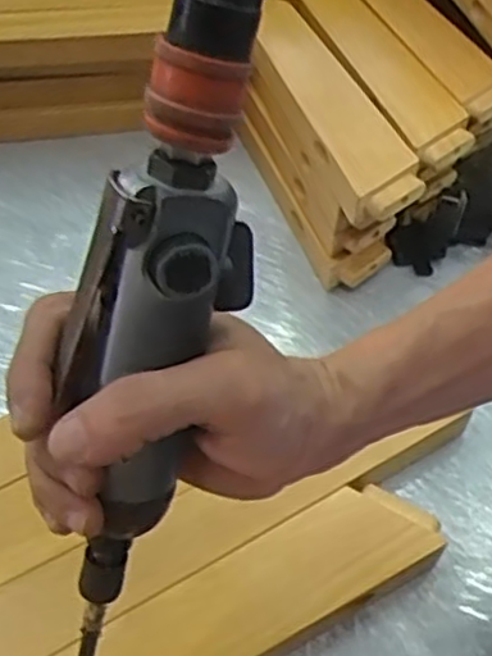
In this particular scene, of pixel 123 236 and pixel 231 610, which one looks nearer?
pixel 123 236

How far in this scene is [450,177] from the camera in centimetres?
70.8

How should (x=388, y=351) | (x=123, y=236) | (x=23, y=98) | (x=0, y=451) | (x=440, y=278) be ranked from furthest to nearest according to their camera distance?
(x=23, y=98), (x=440, y=278), (x=0, y=451), (x=388, y=351), (x=123, y=236)

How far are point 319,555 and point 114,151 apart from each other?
0.464 metres

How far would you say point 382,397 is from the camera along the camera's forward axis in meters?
0.309

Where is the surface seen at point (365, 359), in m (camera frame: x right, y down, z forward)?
(0.046, 0.012, 0.316)

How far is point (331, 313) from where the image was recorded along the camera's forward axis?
26.01 inches

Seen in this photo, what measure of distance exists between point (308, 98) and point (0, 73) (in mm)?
287

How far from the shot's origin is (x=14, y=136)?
0.809 metres

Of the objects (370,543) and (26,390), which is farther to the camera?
(370,543)

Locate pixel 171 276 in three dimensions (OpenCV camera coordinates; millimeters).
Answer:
(-22, -15, 243)

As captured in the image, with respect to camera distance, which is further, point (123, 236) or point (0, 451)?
point (0, 451)

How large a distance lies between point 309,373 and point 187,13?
5.21 inches

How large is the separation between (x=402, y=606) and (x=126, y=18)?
1.830 feet

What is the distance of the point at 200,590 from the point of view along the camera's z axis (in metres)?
0.462

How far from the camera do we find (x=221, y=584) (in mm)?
465

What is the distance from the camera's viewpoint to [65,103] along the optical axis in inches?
31.20

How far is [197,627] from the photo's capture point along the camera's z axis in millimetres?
447

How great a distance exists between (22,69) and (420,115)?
1.164 ft

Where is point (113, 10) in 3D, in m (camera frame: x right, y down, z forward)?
(-0.121, -0.288, 0.764)

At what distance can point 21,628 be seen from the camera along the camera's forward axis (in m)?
0.442

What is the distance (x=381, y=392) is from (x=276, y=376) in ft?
0.165

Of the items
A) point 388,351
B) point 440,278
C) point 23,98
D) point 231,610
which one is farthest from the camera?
point 23,98
